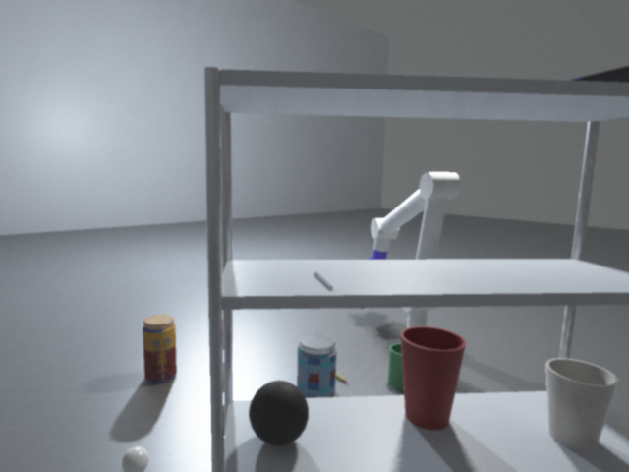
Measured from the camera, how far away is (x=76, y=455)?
677 mm

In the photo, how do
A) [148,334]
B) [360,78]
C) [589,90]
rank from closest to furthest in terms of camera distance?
[360,78] → [589,90] → [148,334]

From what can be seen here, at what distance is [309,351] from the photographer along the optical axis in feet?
2.87

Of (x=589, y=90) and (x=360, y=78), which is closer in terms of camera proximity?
(x=360, y=78)

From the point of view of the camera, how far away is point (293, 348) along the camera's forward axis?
3.785 ft

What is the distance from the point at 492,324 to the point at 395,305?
1.19 m

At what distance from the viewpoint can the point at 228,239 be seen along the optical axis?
1.581 ft

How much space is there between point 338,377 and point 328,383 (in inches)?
4.25

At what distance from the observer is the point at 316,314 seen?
1448 mm

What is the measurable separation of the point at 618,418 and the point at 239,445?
862 millimetres

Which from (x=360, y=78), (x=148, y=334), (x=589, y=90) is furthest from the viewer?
(x=148, y=334)

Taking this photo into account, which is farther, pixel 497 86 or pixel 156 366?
pixel 156 366

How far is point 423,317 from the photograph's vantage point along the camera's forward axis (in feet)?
3.48

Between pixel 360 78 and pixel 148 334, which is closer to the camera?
pixel 360 78

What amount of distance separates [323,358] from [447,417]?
0.41 m

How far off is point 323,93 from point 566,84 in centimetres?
20.8

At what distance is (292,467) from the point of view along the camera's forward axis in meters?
0.41

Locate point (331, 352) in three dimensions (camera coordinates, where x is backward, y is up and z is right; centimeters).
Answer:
(-88.9, -25.8, 3.6)

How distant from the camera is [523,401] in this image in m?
0.56

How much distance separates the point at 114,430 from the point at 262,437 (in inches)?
19.77

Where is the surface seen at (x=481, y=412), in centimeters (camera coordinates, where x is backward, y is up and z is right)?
(-52.4, -22.4, 20.9)

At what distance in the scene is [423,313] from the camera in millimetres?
1060

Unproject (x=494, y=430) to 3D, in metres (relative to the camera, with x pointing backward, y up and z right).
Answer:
(-0.489, -0.229, 0.211)
